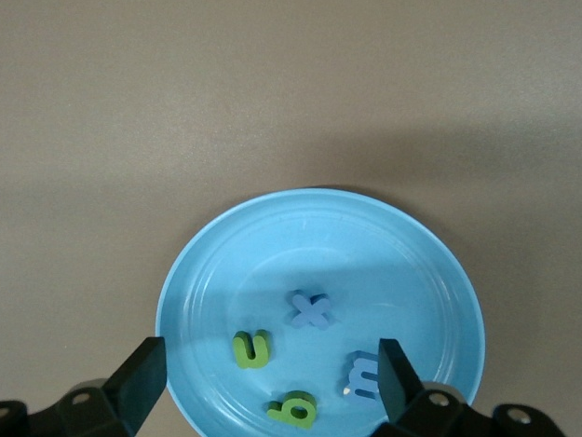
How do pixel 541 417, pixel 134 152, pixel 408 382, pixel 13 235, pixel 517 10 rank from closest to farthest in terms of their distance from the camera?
pixel 541 417 < pixel 408 382 < pixel 517 10 < pixel 134 152 < pixel 13 235

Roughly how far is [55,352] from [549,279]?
1.145ft

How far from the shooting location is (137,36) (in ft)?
0.723

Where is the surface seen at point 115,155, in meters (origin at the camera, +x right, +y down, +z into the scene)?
(-0.115, -0.041, 0.236)

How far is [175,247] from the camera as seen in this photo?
0.244 m

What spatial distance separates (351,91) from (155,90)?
0.121 metres

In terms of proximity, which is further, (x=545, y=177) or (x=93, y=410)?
(x=545, y=177)

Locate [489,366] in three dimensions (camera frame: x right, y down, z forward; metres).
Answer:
(0.132, 0.099, 0.236)

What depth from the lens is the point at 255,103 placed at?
22.0 cm

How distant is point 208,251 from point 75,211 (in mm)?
101

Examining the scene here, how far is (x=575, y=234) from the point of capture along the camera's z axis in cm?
21.4

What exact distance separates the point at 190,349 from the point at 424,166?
7.62 inches

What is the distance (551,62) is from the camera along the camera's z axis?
198 millimetres

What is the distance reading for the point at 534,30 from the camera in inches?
7.73

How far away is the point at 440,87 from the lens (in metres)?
0.207

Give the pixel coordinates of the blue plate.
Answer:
(226, 245)

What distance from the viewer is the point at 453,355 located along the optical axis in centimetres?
22.2

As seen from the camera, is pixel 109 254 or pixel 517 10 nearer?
pixel 517 10
